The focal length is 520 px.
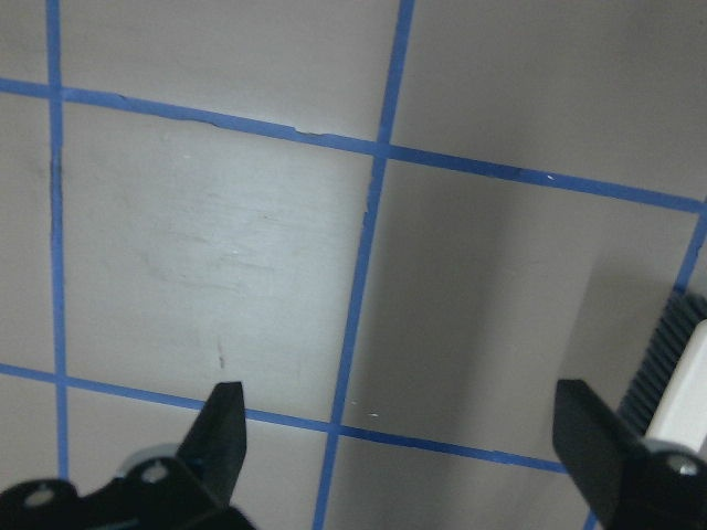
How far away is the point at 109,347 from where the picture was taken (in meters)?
0.432

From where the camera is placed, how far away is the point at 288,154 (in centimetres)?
37.7

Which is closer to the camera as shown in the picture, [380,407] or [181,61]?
[181,61]

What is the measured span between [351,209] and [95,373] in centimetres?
26.4

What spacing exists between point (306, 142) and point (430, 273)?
0.135m

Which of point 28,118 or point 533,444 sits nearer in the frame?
point 28,118

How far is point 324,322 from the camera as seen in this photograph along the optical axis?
0.416m

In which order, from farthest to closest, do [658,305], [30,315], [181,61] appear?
[30,315] → [658,305] → [181,61]

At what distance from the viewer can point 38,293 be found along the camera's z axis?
420 mm

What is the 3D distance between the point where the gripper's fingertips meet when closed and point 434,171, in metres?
0.244

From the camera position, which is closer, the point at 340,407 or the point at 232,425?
the point at 232,425

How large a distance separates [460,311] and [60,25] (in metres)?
0.355

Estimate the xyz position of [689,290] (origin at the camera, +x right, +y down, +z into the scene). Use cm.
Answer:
(25.0, 2.1, 39.3)

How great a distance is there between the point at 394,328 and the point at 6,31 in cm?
35.4

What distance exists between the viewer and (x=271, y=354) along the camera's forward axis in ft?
1.400

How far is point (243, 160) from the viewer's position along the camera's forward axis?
0.380 m

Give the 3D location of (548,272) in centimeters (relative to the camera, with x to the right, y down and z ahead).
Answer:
(14.2, 0.6, 39.4)

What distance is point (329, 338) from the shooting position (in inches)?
16.52

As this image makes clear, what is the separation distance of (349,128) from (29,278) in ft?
0.938

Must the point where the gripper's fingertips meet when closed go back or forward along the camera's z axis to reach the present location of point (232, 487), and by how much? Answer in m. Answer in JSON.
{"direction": "back", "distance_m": 0.030}

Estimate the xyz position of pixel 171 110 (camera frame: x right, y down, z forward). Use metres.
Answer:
(-0.137, -0.110, 0.371)

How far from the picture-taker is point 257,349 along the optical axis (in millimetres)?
426

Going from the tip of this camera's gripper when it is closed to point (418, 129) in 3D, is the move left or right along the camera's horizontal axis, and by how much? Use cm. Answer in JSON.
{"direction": "right", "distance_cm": 2.8}

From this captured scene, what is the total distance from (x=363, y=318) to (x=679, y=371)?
23.2 centimetres

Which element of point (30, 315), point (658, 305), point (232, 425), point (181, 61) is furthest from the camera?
point (30, 315)

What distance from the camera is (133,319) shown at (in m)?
0.423

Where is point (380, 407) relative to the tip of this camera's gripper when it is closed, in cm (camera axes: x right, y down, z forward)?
(0.4, 8.3, 27.8)
